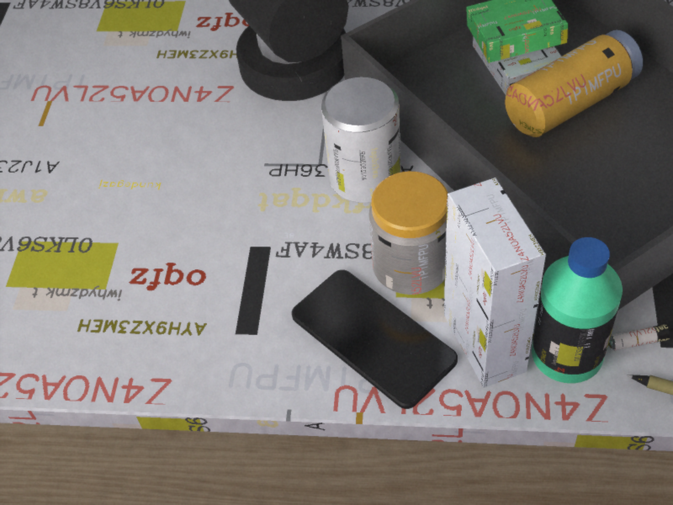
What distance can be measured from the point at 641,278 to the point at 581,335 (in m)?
0.121

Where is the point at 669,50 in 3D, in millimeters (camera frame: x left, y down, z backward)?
(-362, -219, -1050)

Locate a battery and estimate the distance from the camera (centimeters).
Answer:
[639,337], 84.8 centimeters

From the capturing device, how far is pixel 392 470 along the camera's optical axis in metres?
1.623

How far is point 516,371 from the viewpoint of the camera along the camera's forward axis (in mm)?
842

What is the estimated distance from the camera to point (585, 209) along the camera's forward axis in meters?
0.953

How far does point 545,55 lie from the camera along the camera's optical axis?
3.455 ft

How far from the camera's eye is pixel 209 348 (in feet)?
2.920

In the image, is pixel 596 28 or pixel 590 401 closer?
pixel 590 401

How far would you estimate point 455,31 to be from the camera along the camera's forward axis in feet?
3.701

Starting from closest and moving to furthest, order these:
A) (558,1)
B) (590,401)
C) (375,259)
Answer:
(590,401) → (375,259) → (558,1)

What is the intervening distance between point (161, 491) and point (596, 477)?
72.4 centimetres

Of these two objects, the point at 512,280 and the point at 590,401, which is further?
the point at 590,401

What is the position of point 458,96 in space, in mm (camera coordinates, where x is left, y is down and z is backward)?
(-135, -172, -1063)

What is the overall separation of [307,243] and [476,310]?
0.229 m

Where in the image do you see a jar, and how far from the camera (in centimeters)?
(409, 232), 83.5 centimeters

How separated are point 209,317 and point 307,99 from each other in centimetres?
30.2

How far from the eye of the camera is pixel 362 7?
1.174m

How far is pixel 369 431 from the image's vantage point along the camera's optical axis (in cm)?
84.3
